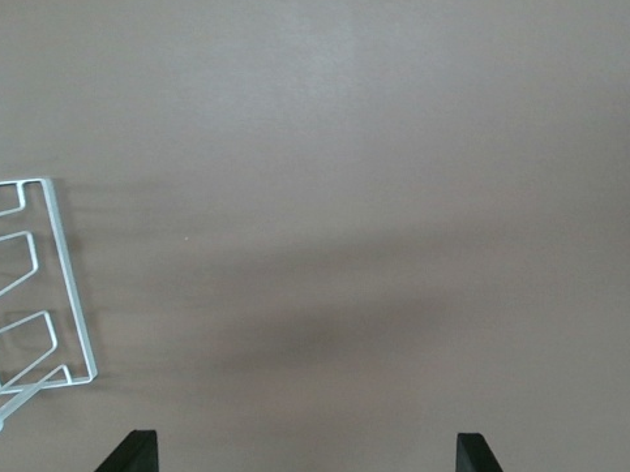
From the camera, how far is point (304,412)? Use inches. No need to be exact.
The depth is 23 inches.

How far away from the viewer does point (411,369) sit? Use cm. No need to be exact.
About 56 centimeters from the camera.

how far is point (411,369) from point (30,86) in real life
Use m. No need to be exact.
Close to 0.49 meters.

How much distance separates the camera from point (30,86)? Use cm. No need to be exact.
Somewhere near 52 centimeters.

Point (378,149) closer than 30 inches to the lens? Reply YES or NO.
YES

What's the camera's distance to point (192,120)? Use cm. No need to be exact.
It's about 52 centimeters away.

